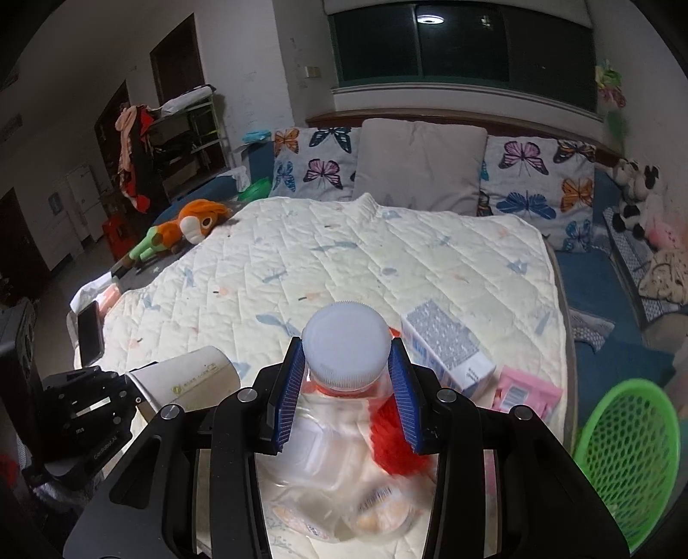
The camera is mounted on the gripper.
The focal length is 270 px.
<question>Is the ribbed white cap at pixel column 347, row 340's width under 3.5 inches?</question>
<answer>yes</answer>
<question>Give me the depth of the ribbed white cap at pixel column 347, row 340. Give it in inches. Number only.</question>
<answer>4</answer>
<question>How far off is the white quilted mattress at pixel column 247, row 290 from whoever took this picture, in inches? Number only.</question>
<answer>18</answer>
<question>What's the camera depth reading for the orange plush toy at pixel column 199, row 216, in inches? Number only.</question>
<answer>23</answer>
